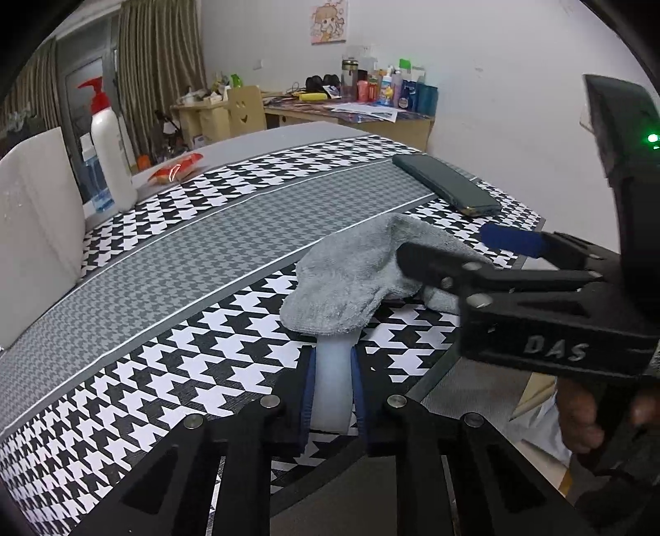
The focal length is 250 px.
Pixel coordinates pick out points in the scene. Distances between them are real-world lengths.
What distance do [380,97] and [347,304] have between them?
1.156m

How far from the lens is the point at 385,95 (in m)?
0.837

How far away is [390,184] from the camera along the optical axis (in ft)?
0.925

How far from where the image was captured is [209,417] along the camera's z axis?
10.6 centimetres

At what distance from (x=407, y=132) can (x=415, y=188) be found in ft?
2.445

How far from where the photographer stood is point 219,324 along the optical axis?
5.68 inches

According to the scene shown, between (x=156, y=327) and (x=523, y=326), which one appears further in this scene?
(x=156, y=327)

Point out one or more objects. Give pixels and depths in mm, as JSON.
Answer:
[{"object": "grey sock", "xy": [363, 271], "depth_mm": 150}, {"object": "houndstooth table cover", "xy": [164, 256], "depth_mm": 185}, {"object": "white block", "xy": [332, 383], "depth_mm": 115}]

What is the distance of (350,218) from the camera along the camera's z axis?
22.6cm

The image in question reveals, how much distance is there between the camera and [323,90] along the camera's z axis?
3.204 ft

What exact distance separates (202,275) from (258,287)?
0.155 ft

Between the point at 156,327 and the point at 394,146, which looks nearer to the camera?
the point at 156,327

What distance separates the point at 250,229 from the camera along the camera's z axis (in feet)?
0.688

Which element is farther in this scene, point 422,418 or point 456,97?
point 456,97

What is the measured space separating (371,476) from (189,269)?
18.3 cm

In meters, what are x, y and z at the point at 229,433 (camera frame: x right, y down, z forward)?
(-0.032, 0.046, 0.066)

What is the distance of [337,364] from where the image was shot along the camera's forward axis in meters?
0.121

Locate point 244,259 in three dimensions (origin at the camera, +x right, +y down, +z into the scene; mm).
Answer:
(-66, -21, 184)
